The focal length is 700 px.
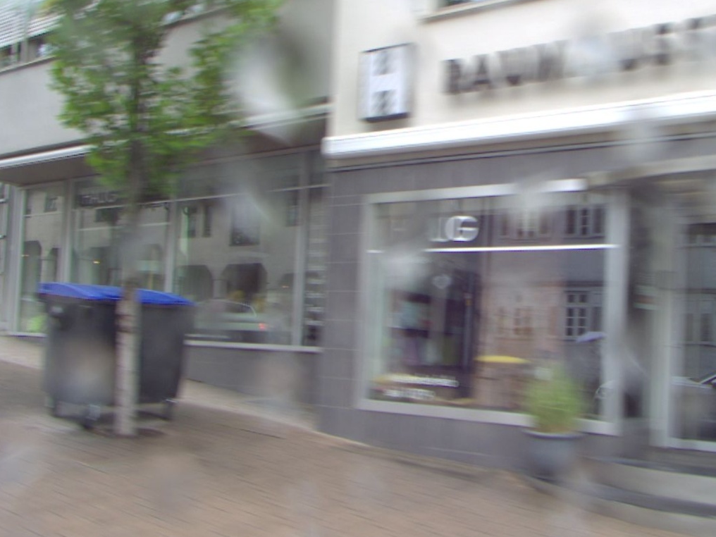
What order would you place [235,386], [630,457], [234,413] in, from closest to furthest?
1. [630,457]
2. [234,413]
3. [235,386]

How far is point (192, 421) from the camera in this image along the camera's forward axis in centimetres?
767

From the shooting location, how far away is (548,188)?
20.6 ft

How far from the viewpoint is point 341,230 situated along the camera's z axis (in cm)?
762

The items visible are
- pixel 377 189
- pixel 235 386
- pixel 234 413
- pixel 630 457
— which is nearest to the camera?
pixel 630 457

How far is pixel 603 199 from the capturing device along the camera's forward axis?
6.14m

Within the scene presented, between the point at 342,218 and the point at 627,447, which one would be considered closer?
the point at 627,447

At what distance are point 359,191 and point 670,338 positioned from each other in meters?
3.52

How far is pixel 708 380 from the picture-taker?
339 inches

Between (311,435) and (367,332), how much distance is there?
1.20 m

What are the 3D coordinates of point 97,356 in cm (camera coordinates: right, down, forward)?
(-243, 81, 694)

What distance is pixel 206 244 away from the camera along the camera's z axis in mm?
12874

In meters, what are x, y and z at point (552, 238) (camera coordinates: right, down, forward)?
(2.06, -0.31, 7.20)

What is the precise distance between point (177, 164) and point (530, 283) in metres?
3.74

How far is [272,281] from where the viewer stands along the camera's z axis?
1173 centimetres

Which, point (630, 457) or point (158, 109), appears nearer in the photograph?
point (630, 457)

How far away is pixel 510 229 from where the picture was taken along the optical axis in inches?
296

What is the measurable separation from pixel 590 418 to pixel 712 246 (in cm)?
490

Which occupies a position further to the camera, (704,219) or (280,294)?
(280,294)

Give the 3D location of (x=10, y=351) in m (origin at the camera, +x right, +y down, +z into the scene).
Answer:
(-5.75, 1.37, 12.54)

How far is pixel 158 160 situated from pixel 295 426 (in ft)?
9.89

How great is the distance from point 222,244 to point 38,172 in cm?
351

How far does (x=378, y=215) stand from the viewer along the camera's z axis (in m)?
7.57
